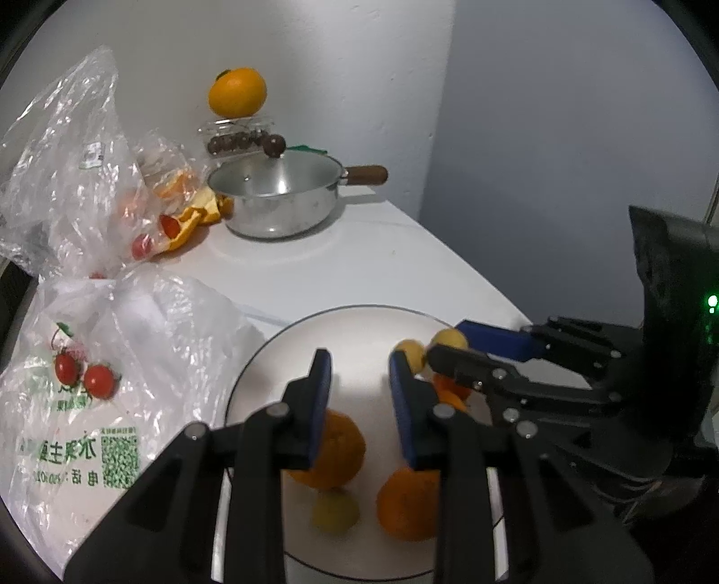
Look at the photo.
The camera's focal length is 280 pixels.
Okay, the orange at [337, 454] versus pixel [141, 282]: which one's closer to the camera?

The orange at [337, 454].

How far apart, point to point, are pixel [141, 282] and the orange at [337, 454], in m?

Roughly 0.157 metres.

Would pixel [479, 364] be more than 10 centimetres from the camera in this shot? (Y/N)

Y.

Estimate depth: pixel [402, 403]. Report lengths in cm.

Roughly 8.7 centimetres.

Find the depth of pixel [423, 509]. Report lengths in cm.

Roughly 9.1 centimetres.

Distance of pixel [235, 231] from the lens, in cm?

Roughly 29.5 centimetres.

